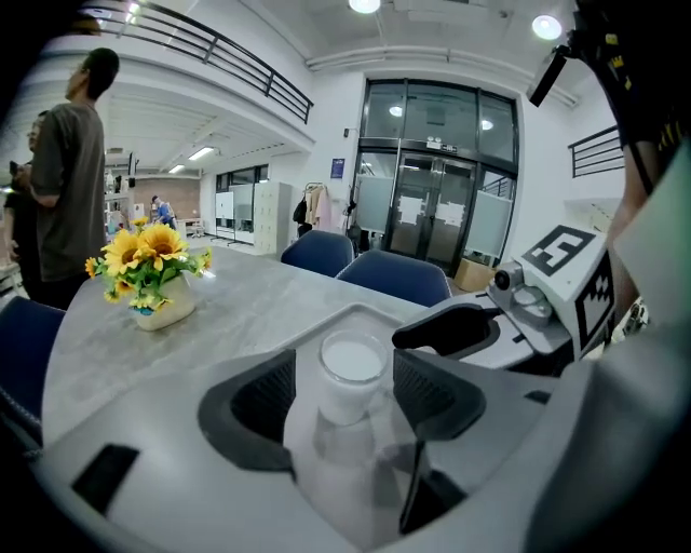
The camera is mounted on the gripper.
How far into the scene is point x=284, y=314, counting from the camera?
Close to 301 mm.

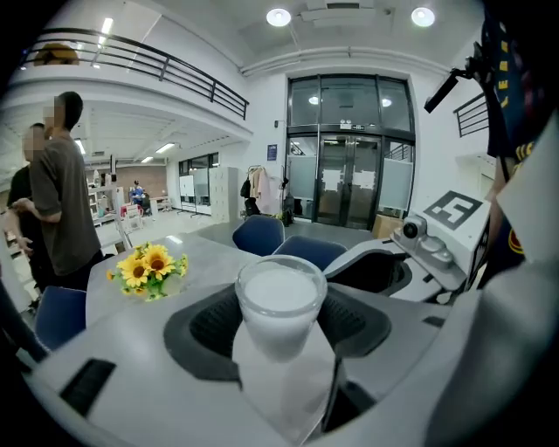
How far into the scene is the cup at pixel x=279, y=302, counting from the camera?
Close to 66 mm.

